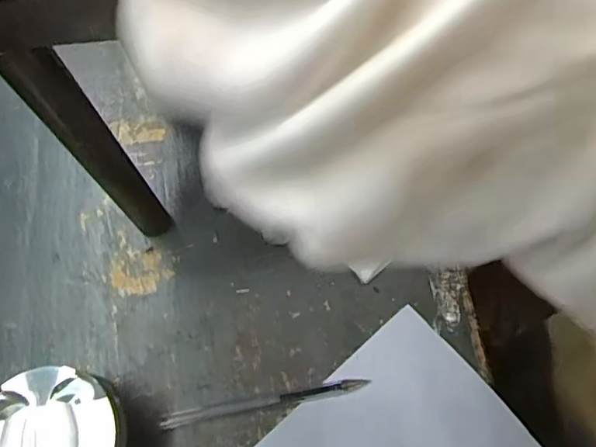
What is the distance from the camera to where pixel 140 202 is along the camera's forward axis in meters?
0.384

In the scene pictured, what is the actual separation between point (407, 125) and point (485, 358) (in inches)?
11.66

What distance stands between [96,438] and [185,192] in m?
0.180

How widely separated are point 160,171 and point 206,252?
78 mm

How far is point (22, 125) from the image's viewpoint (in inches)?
16.26

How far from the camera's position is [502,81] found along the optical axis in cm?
7.8

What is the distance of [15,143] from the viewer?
1.344 ft

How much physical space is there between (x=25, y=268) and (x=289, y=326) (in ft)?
0.633

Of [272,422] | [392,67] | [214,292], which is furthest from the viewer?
[214,292]

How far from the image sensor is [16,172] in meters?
0.402

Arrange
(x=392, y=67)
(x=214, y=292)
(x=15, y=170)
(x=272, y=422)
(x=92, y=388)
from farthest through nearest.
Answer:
(x=15, y=170) > (x=214, y=292) > (x=272, y=422) > (x=92, y=388) > (x=392, y=67)

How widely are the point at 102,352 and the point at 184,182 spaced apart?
134 mm

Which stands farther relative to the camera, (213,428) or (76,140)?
(76,140)

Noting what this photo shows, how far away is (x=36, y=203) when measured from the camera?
39.2 cm

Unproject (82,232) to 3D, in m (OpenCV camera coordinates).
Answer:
(-0.158, 0.007, 0.383)

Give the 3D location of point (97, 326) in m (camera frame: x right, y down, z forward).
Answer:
(-0.137, 0.070, 0.357)

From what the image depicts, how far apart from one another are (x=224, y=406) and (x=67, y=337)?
0.381 feet

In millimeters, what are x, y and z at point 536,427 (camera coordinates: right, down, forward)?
(149, 128, 326)

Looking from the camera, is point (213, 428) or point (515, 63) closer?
point (515, 63)

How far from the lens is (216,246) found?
14.76 inches

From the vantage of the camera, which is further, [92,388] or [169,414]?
[169,414]

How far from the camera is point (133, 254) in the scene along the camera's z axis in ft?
1.237

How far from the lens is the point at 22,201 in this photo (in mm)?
393
